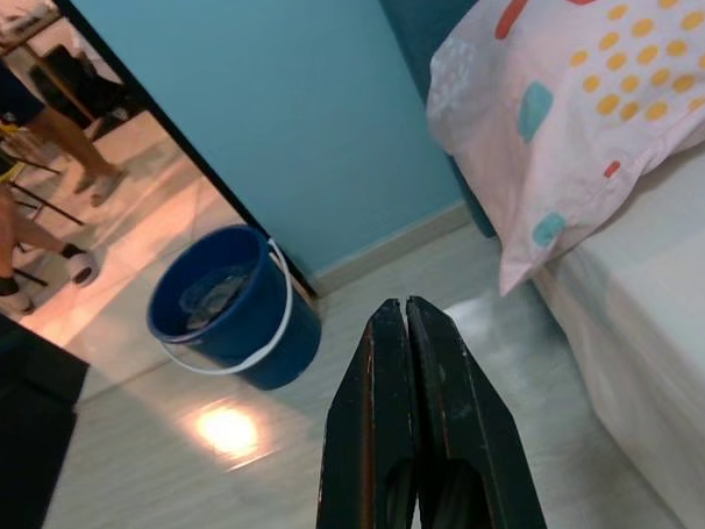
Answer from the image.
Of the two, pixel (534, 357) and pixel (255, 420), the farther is pixel (255, 420).
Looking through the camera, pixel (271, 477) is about 0.966 meters away.
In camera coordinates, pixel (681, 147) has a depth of 0.350 meters.
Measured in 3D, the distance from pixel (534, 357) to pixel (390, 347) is 0.855 meters.
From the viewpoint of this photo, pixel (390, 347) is 0.084 meters away.
